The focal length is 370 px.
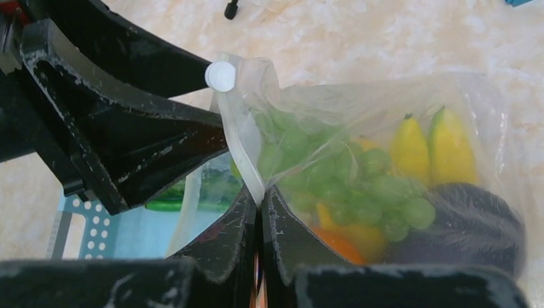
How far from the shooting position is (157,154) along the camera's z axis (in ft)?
0.623

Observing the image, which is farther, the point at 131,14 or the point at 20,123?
the point at 131,14

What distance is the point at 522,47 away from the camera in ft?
1.141

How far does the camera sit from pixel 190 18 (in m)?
0.562

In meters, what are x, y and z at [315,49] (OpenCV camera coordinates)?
(0.054, -0.127, 0.445)

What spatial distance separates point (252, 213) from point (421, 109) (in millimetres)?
303

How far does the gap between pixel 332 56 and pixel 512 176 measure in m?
0.223

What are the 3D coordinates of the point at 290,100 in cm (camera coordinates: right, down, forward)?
(2.1, -6.2, 42.6)

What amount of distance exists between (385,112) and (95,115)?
291mm

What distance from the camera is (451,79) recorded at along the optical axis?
0.366m

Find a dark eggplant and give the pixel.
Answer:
(471, 225)

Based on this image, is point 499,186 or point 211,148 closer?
point 211,148

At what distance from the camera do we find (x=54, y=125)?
0.161 metres

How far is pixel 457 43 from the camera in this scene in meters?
0.375

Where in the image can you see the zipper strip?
(241, 144)

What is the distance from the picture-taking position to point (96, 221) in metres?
0.450

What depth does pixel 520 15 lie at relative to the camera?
358mm

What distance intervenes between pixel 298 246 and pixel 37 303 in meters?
0.059

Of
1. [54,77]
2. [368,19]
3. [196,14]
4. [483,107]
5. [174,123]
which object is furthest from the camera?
[196,14]
